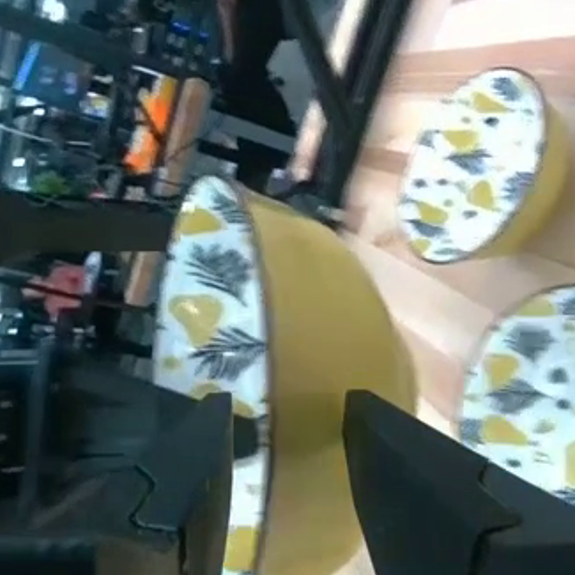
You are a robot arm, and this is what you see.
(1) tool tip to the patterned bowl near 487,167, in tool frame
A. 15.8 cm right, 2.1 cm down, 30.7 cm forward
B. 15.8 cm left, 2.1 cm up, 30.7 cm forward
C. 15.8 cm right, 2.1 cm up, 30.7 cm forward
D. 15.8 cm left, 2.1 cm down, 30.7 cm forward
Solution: C
